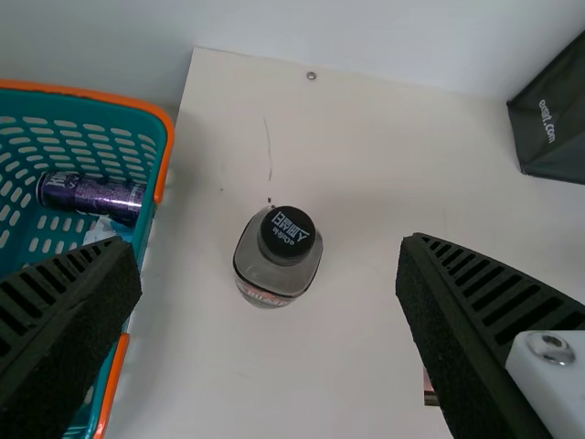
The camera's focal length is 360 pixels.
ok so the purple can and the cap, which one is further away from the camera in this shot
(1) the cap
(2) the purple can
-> (2) the purple can
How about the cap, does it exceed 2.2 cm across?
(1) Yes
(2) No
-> (1) Yes
